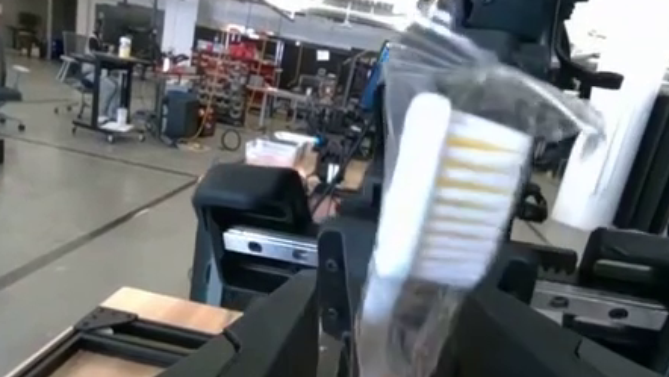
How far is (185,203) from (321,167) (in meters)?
2.56

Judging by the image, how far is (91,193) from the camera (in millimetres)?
3906

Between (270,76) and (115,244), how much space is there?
290.4 cm

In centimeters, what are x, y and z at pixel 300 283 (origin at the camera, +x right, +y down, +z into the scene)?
(-0.7, 1.9, 9.8)

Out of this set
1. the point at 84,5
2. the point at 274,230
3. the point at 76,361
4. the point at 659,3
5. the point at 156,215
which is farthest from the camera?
the point at 84,5

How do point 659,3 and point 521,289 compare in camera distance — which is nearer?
point 521,289

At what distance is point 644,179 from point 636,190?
124mm

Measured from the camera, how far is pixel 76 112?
577.2 centimetres

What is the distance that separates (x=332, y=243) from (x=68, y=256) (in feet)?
9.95

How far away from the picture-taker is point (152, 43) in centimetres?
542.1

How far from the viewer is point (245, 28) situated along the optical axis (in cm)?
542.0

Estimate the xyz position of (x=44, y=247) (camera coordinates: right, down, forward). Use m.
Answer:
(-1.681, 0.344, 2.836)

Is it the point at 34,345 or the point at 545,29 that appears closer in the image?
the point at 545,29

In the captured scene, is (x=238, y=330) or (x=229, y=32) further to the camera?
(x=229, y=32)

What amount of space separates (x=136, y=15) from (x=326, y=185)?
15.047 ft

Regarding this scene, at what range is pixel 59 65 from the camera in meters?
5.68

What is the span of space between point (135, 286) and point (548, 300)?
269.8 cm

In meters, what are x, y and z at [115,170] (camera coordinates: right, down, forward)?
(-2.086, -0.169, 4.714)

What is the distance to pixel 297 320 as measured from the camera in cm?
7.9

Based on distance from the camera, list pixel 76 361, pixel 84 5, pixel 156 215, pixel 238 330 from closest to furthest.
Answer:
pixel 238 330 → pixel 76 361 → pixel 156 215 → pixel 84 5

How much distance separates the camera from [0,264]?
256.7 centimetres

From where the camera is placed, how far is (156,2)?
17.738 ft

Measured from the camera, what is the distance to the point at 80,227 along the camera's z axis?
3227 millimetres
